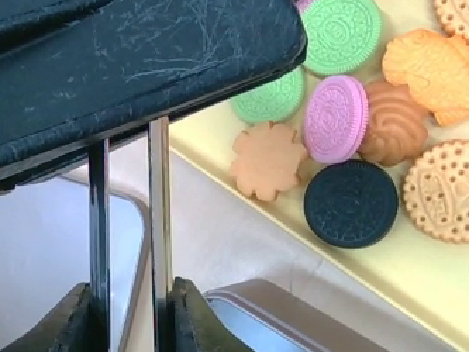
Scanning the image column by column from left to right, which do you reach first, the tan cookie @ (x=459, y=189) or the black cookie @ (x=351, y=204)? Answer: the black cookie
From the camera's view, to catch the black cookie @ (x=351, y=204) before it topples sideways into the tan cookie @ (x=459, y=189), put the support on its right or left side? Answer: right
